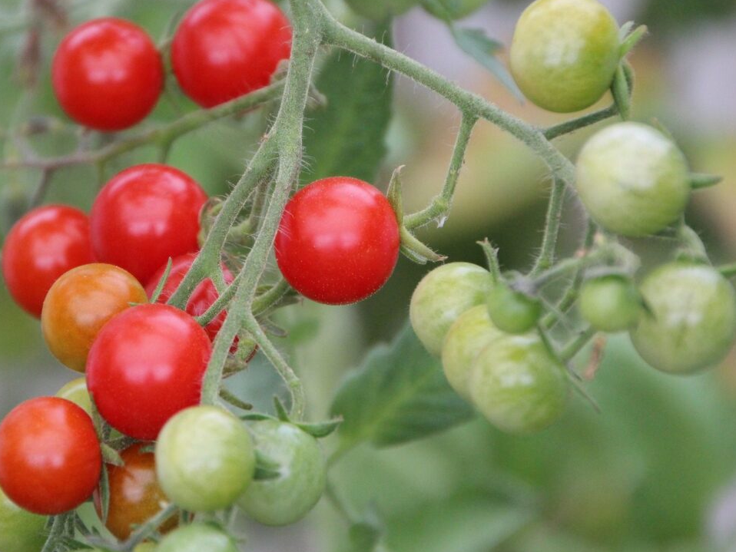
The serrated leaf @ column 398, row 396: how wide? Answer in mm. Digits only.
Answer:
24
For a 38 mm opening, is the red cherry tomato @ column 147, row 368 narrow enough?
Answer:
Yes
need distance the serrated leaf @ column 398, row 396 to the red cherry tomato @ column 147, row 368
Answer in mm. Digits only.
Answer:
128
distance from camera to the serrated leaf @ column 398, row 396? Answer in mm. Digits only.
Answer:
406
